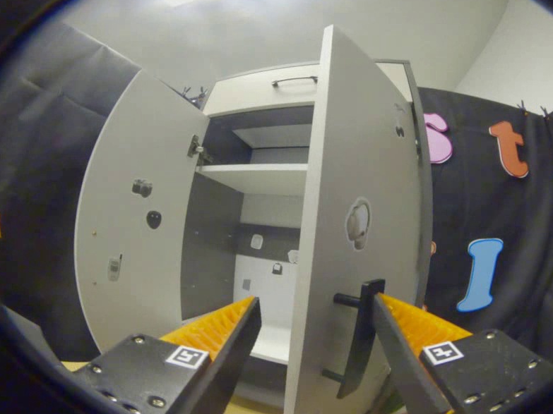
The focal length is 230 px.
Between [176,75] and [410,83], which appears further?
[176,75]

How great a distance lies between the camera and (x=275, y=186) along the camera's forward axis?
0.590 m

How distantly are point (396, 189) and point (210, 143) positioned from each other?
455 millimetres

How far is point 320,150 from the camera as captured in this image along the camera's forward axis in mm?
152

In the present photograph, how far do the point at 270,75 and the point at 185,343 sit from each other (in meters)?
0.594

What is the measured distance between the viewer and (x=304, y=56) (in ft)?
5.422

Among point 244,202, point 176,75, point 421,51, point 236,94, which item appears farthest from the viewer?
point 176,75

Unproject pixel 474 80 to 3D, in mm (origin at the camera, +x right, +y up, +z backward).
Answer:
(1694, 1304, -1123)

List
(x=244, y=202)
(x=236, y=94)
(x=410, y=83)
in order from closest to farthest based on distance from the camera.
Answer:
1. (x=410, y=83)
2. (x=236, y=94)
3. (x=244, y=202)

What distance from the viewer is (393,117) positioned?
0.261 meters

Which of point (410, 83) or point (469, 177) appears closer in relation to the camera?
point (410, 83)

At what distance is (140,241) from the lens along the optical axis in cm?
36.5

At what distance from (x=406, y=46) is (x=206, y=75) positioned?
203.1 cm

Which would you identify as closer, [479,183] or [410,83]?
[410,83]

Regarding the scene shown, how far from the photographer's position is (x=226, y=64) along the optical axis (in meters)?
1.854

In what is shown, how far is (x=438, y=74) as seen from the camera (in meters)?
1.434

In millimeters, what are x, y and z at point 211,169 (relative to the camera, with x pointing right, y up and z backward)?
(-151, 95, -500)

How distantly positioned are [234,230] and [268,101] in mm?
449

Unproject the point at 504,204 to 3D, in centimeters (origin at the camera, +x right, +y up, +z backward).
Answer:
(76.4, 0.7, -47.9)

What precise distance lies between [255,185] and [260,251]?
250mm

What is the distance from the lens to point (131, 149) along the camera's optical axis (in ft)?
1.069

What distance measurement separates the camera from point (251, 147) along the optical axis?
0.748 m

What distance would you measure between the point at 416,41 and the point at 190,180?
6.969 ft
